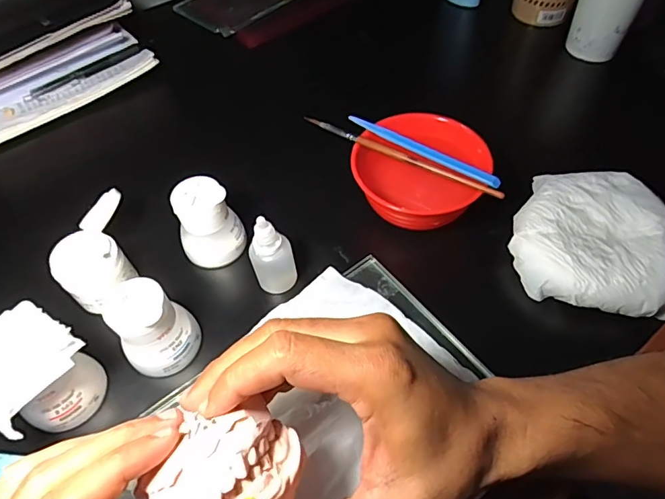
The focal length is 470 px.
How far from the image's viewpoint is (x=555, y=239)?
1.113ft

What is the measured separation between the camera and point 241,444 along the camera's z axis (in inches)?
7.81

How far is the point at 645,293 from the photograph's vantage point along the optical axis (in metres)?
0.314

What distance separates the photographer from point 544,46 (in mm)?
581

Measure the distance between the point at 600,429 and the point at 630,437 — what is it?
0.065 feet

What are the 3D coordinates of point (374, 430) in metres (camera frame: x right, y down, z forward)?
(0.018, 0.076, 0.197)

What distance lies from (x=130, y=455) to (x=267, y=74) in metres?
0.483

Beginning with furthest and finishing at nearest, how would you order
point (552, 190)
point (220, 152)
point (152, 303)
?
point (220, 152) → point (552, 190) → point (152, 303)

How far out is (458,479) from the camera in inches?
7.92

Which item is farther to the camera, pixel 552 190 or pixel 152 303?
pixel 552 190

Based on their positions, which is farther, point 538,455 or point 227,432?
point 538,455

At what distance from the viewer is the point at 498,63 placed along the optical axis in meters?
0.625

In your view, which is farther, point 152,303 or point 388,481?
point 152,303

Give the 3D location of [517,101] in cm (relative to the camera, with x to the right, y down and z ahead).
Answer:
(26.1, -20.8, 64.5)

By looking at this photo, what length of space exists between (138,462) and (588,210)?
1.111 feet

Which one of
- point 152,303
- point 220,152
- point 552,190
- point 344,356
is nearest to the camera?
point 344,356

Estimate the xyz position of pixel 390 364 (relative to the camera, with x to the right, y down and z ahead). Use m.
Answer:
(0.024, 0.048, 0.194)

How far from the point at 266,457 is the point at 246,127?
1.505ft

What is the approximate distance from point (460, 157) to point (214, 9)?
0.397 meters

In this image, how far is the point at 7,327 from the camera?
0.283 meters

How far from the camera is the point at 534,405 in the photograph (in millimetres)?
232

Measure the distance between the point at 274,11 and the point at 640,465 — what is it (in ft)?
1.914

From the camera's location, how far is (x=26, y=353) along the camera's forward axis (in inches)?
10.95
